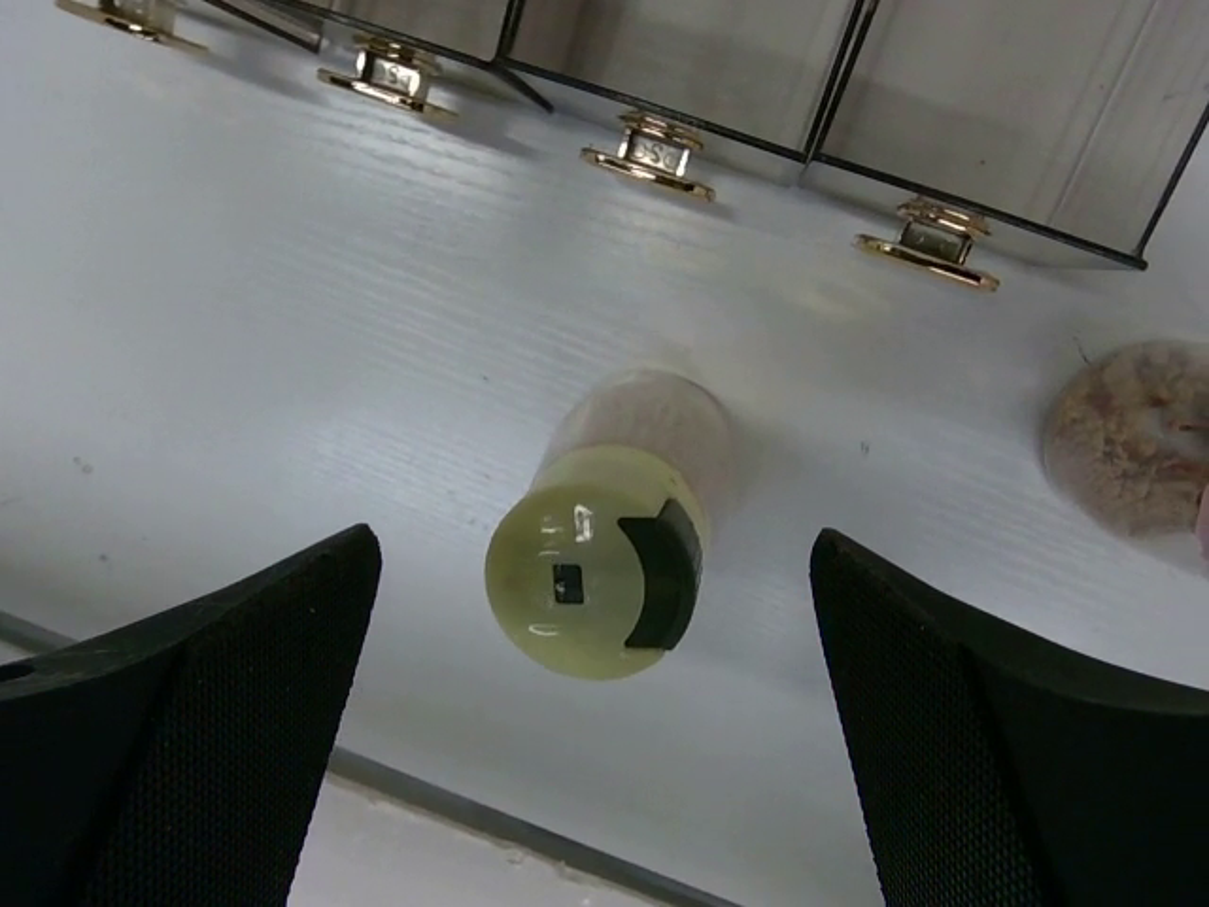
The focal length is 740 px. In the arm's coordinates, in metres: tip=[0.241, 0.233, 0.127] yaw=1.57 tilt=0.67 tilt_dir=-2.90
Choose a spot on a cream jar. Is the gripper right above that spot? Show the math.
Cream jar: at (609, 530)
Going straight down, the gripper lands at: (599, 532)
Gap right in the image ≈ 0.002 m
Gap up in the image ≈ 0.001 m
Image right, in the arm's axes = (cos(yaw), sin(yaw)) = (cos(1.57), sin(1.57)) = (0.001, 1.000)
Image up, in the arm's axes = (-sin(yaw), cos(yaw)) = (-1.000, 0.001)
Move = gap right · image right + gap up · image up = 0.002 · (0.001, 1.000) + 0.001 · (-1.000, 0.001) = (-0.001, 0.002) m
Target = tip + move = (0.241, 0.233) + (-0.001, 0.002) = (0.240, 0.235) m
Length of the move = √((-0.001)² + 0.002²) = 0.002 m
Lined up (within 0.02 m)? 0.002 < 0.02, so yes
